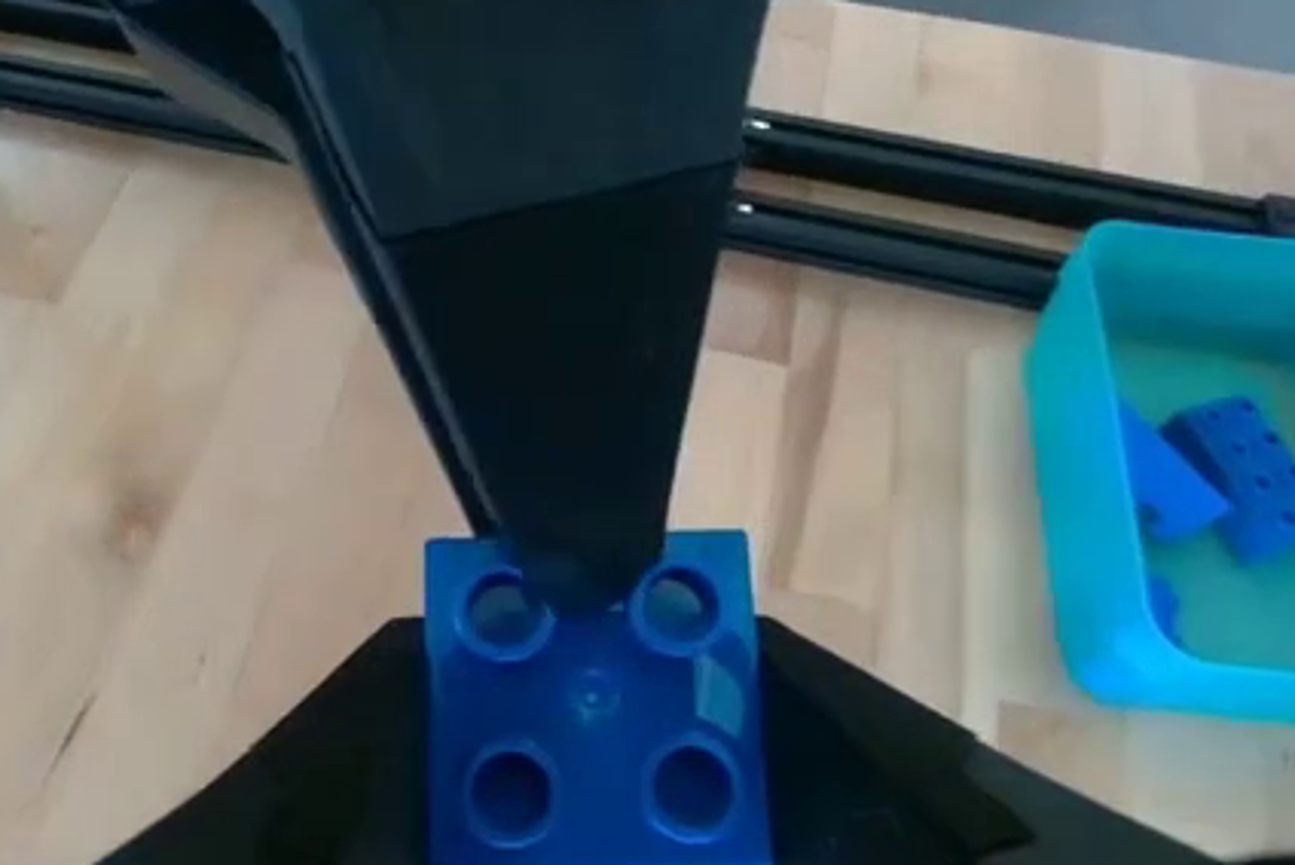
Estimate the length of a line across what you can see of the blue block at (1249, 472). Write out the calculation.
Physical size ≈ 6.4 cm
Edges: (1212, 405), (1292, 549)
Size in the image = √((1292 − 1212)² + (549 − 405)²) = 165 px
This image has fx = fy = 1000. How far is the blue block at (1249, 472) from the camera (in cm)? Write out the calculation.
Depth = focal length × physical size / size in the image = 1000 × 6.4 / 165 = 38.8 cm
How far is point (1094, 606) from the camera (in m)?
0.357
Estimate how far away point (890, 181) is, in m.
0.476
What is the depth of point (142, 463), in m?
0.418
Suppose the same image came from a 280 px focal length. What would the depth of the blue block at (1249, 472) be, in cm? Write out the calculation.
Depth = focal length × physical size / size in the image = 280 × 6.4 / 165 = 10.9 cm
